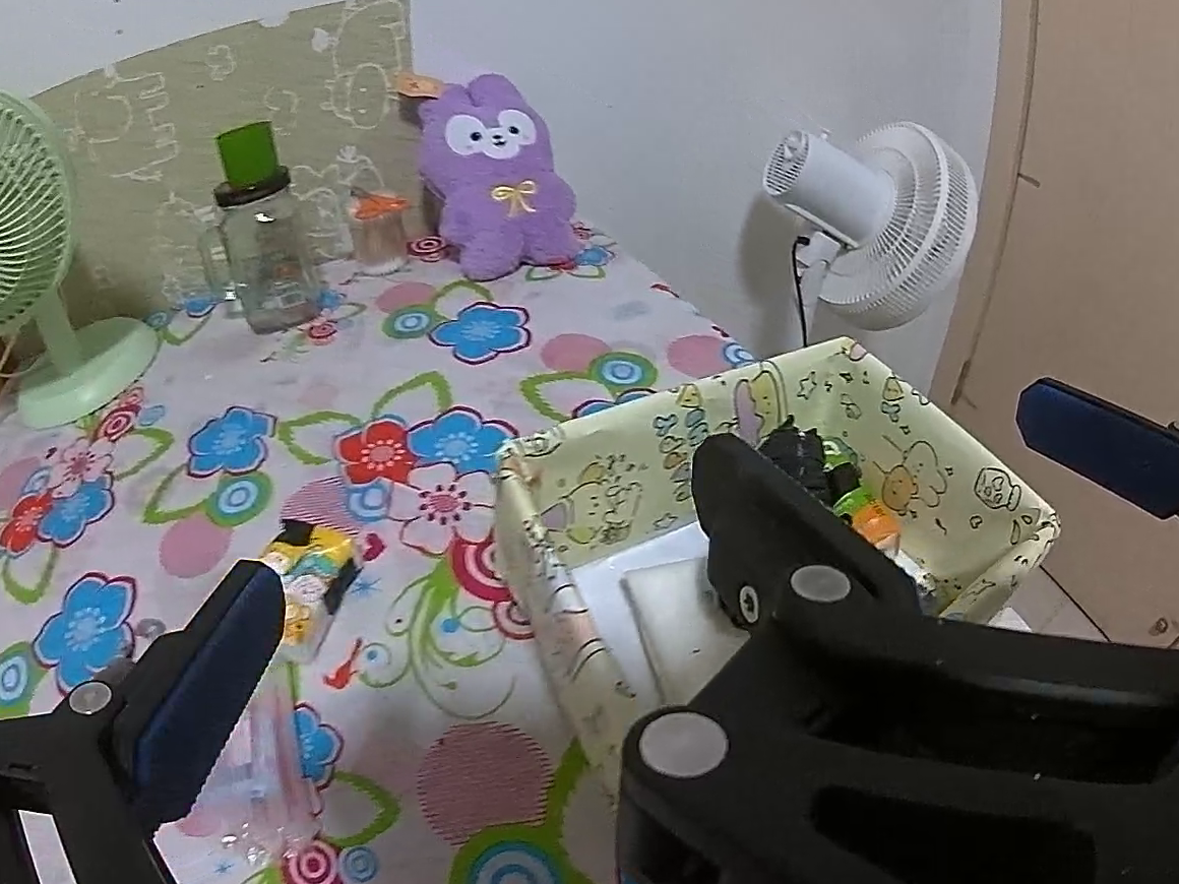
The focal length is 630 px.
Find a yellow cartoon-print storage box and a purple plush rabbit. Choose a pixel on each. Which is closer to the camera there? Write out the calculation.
Yellow cartoon-print storage box: at (595, 486), depth ≈ 26.8 cm
Purple plush rabbit: at (487, 150), depth ≈ 56.1 cm
Depths: 26.8 < 56.1
Closer to the camera: yellow cartoon-print storage box
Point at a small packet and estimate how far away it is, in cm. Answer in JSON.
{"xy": [312, 559], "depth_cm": 29.7}
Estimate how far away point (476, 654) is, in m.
0.277
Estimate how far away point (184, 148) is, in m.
0.540
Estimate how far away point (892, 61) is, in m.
0.768
